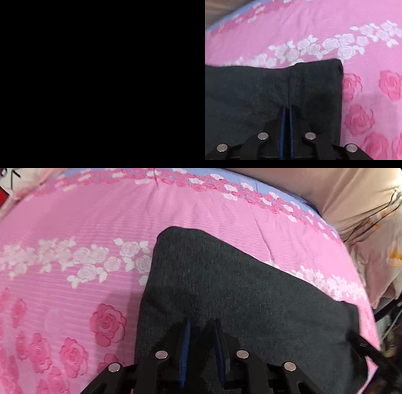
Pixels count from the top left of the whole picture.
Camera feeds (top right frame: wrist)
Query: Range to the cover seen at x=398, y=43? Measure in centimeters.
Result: 16.3 centimeters
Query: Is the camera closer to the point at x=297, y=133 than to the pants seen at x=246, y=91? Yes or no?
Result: Yes
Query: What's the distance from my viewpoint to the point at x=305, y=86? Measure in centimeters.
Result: 15.8 centimeters
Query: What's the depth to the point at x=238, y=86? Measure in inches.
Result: 7.5 inches
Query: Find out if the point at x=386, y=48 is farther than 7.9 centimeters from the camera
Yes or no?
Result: Yes
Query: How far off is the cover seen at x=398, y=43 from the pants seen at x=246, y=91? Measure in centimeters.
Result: 24.4 centimeters
